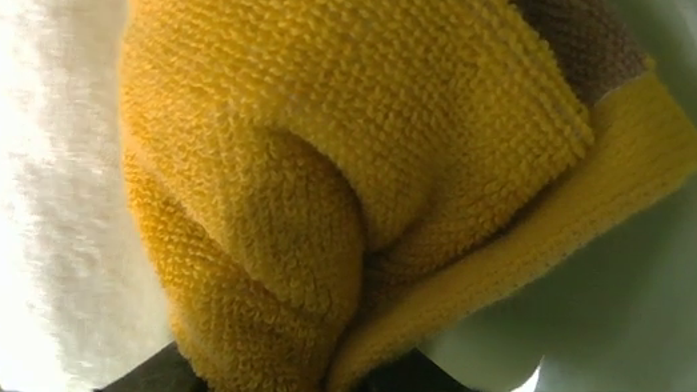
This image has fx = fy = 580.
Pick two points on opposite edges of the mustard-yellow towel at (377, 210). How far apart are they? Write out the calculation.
Real size ≈ 7.4 cm
Opposite edges: (132, 210), (639, 210)
Apparent size = 639 − 132 = 507 px
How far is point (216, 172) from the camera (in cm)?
7.7
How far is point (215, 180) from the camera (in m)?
0.077
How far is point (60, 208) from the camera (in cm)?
14.8
